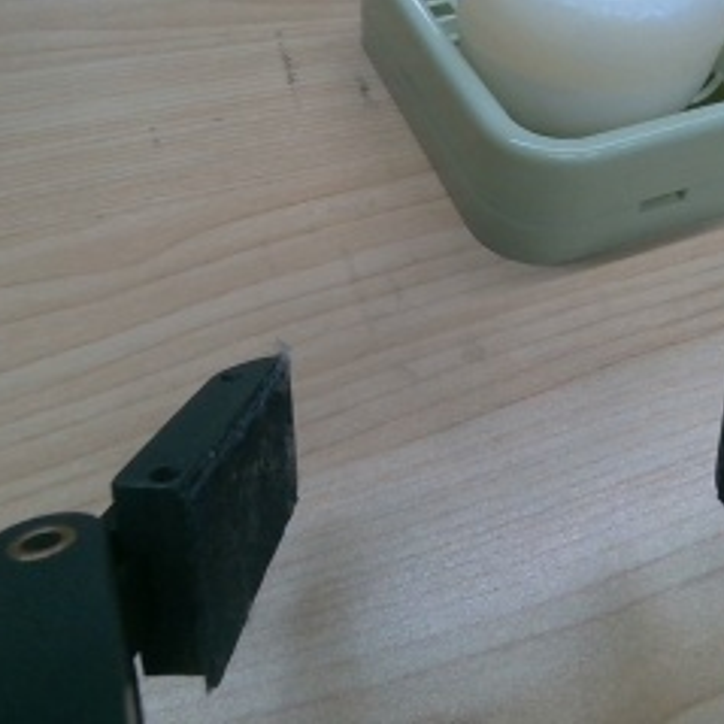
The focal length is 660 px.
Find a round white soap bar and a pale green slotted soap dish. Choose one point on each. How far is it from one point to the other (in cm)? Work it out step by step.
Round white soap bar: pixel (592, 65), depth ≈ 14.6 cm
Pale green slotted soap dish: pixel (561, 201), depth ≈ 15.0 cm
Difference in the image plane ≈ 3.0 cm
Depth difference = 15.0 - 14.6 = 0.4 cm
Total distance = √(difference in the image plane² + depth difference²) = √(3.0² + 0.4²) = 3.0 cm
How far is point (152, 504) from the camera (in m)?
0.065
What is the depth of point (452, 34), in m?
0.190
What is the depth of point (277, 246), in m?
0.169
